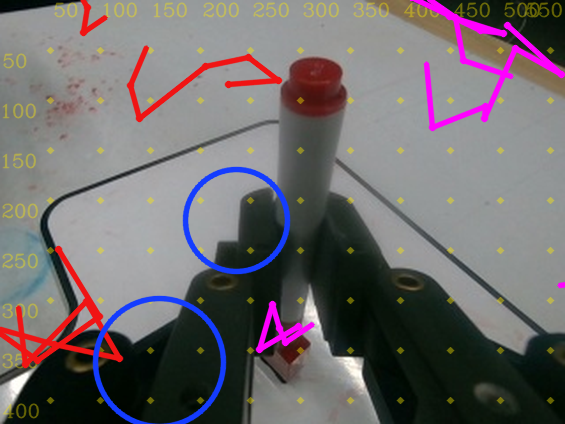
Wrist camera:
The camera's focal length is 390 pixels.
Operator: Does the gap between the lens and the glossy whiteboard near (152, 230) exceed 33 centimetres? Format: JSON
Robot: {"result": false}
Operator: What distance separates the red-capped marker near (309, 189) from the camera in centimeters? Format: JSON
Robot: {"result_cm": 8.1}
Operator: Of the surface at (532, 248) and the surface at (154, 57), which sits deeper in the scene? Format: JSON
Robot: {"result": "surface at (154, 57)"}
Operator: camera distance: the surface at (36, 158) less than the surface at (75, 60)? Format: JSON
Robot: {"result": true}
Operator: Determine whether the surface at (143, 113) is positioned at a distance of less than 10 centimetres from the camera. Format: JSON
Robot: {"result": false}
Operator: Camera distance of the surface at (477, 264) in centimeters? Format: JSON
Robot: {"result_cm": 19.4}
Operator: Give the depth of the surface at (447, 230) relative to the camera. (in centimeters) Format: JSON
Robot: {"result_cm": 20.7}
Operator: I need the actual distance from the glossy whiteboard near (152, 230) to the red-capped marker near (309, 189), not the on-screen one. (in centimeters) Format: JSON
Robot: {"result_cm": 12.8}
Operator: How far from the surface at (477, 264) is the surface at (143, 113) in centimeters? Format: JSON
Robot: {"result_cm": 22.0}
